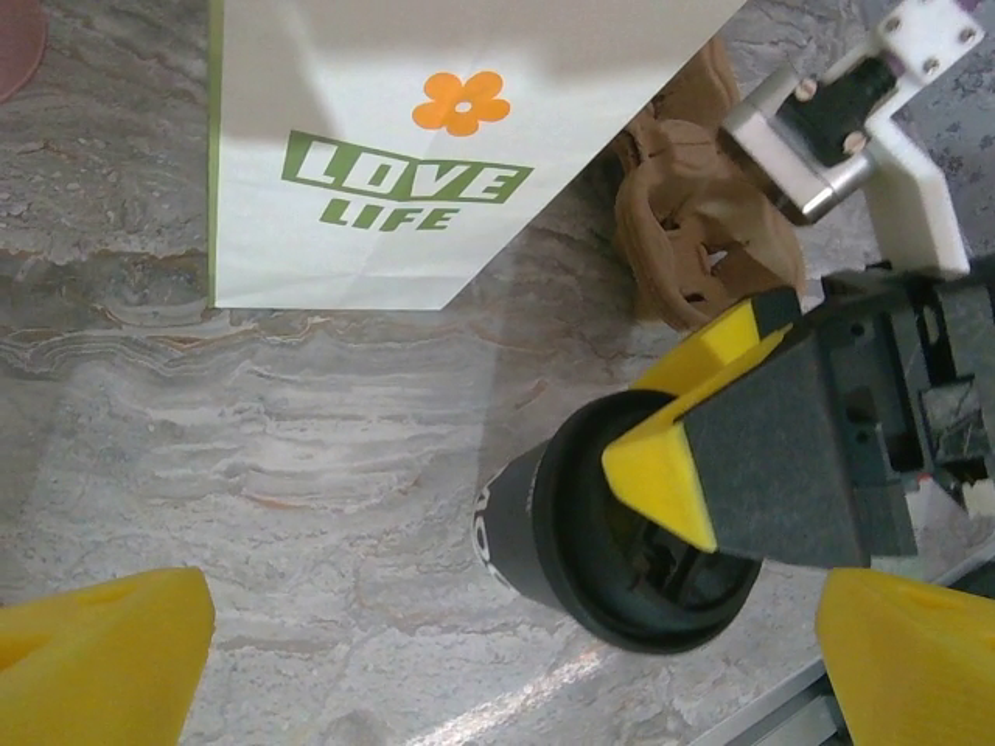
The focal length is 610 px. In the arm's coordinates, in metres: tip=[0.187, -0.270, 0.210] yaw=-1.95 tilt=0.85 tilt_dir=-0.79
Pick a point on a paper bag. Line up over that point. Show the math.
Paper bag: at (392, 139)
Spot straight below the gripper: (327, 584)
Offset right in the image ≈ -0.014 m, ignoring height (the point only appears right of the landing spot because of the viewpoint)
Offset up in the image ≈ 0.117 m
Image right, in the arm's axes = (cos(yaw), sin(yaw)) = (cos(-1.95), sin(-1.95)) = (-0.370, -0.929)
Image up, in the arm's axes = (-sin(yaw), cos(yaw)) = (0.929, -0.370)
Move = offset right * image right + offset up * image up = -0.014 * (-0.370, -0.929) + 0.117 * (0.929, -0.370) = (0.114, -0.030) m
Target = tip + move = (0.187, -0.270) + (0.114, -0.030) = (0.301, -0.300) m
Distance to move = sqrt(0.114^2 + (-0.030)^2) = 0.118 m
Lined up before the move (within 0.02 m)? 0.118 >= 0.02, so no
